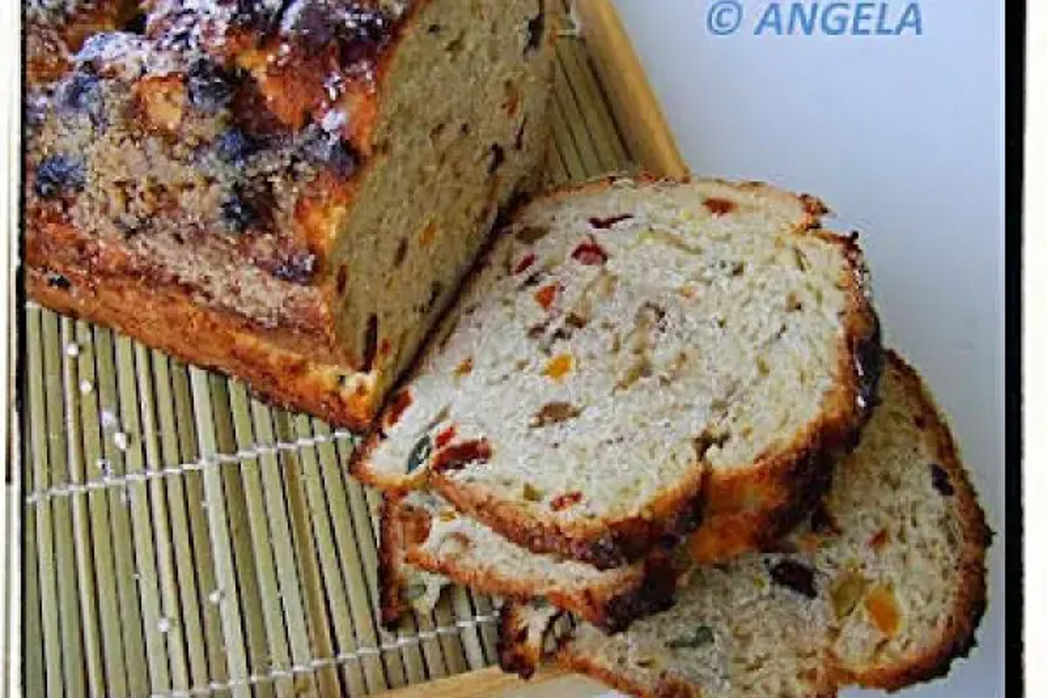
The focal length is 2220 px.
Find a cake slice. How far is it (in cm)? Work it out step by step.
Location: (641, 374)
Endpoints: (353, 468), (866, 295)
Span in the image = √((866 - 353)² + (468 - 295)²) = 541 px
Physical span ≈ 11.0 cm
Depth = focal length · physical span / span in the image = 2220 · 11.0 / 541 = 45.1 cm
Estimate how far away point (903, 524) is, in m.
0.46
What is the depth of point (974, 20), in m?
0.44
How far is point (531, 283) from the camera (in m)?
0.47
